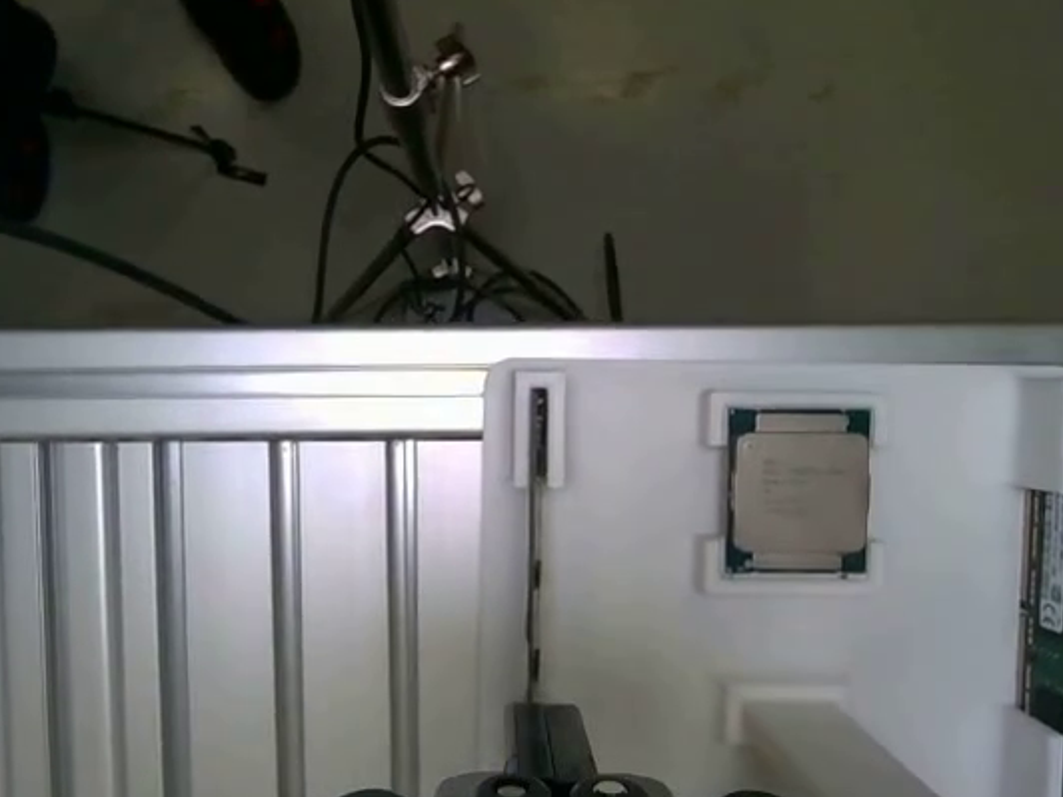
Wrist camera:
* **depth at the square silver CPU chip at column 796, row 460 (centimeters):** 24
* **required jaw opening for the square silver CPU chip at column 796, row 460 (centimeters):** 4
